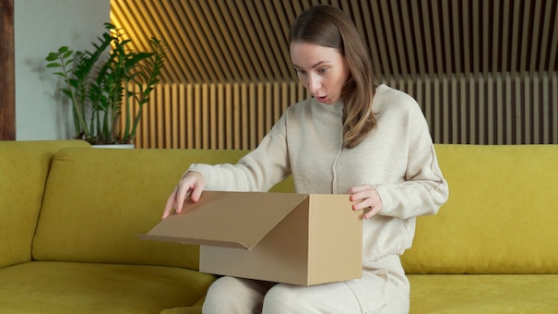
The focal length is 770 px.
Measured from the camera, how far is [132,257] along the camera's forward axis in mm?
2385

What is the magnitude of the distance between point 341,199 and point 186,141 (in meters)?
5.93

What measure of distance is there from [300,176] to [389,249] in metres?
0.29

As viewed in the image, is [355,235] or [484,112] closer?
[355,235]

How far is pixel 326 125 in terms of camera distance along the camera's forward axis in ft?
6.30

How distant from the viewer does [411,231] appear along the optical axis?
184 centimetres

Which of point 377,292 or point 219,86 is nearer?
point 377,292

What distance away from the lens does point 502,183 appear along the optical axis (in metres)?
2.19

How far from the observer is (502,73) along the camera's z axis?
6477 mm

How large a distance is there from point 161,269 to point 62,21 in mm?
3694

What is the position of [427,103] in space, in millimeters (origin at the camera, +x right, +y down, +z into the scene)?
(1262, -451, 6568)

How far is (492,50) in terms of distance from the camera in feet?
20.7

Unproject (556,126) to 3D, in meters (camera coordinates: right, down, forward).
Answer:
(2.27, -0.25, 6.30)

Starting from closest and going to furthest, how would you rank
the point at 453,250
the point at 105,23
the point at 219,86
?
the point at 453,250, the point at 105,23, the point at 219,86

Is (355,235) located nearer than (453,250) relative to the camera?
Yes

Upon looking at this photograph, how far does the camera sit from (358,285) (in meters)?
1.60

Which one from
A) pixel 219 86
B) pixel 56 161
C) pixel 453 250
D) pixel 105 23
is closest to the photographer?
pixel 453 250

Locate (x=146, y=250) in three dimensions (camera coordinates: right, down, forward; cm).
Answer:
(-41, 29, 237)

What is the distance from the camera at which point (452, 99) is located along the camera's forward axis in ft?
21.5

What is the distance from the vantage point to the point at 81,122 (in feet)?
18.7

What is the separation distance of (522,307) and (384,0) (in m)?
4.61

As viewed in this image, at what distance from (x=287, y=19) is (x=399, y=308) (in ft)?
16.5

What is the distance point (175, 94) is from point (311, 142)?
18.2 feet
